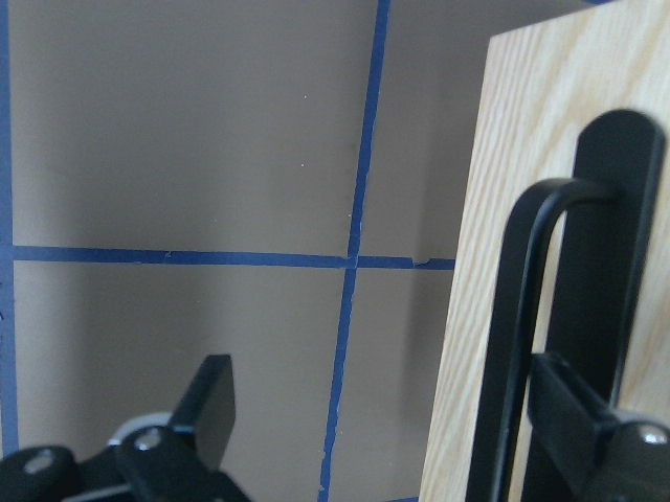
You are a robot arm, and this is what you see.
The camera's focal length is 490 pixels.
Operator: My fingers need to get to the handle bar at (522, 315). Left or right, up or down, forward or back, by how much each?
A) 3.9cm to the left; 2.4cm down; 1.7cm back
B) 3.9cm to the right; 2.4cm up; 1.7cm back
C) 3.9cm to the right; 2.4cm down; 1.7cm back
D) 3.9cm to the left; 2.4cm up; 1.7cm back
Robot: B
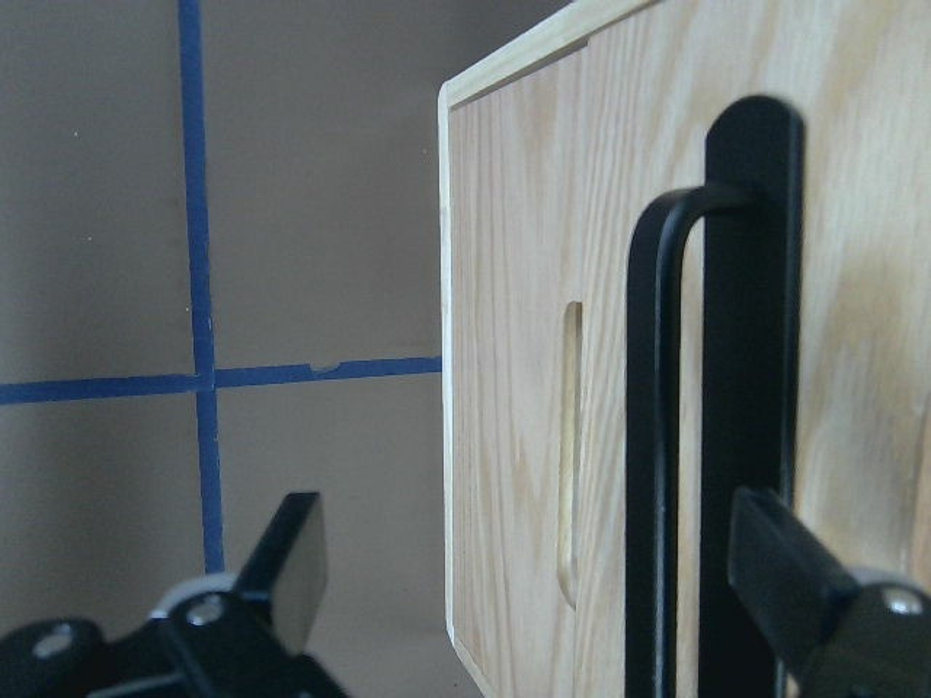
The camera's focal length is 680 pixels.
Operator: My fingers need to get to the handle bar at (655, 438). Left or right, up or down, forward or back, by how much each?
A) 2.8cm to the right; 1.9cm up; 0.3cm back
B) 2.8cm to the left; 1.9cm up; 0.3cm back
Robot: A
